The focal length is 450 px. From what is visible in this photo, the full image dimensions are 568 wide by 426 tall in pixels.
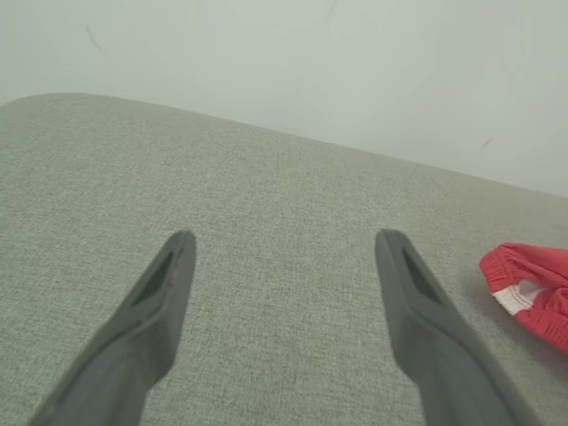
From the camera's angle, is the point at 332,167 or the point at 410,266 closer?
the point at 410,266

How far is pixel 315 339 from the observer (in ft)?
0.78

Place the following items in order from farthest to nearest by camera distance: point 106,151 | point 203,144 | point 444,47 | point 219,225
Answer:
point 444,47, point 203,144, point 106,151, point 219,225

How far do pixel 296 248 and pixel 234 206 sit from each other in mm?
60

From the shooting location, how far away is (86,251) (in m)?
0.26

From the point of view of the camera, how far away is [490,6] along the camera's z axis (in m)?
0.57

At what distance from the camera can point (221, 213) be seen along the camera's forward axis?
1.032 ft

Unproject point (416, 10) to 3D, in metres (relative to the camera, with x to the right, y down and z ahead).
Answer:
(0.167, -0.256, 0.577)

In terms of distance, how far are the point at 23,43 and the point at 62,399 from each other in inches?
28.00

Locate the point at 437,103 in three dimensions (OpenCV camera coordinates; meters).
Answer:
(0.212, -0.151, 0.627)

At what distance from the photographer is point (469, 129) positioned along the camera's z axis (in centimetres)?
64.1

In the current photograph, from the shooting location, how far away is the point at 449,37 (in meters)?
0.59

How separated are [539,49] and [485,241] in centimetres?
37.7

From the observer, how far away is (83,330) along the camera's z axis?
0.22m

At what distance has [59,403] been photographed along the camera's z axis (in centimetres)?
6.3

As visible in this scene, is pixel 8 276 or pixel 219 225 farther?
pixel 219 225

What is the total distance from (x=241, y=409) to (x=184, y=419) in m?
0.03

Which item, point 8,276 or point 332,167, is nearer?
point 8,276

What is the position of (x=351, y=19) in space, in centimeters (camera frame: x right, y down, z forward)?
(8.6, -24.8, 58.7)

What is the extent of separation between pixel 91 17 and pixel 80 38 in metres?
0.03

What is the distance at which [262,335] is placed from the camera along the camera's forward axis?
0.23 m

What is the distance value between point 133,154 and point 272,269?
0.17 m

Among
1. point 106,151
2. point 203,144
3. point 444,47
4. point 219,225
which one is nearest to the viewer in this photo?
point 219,225
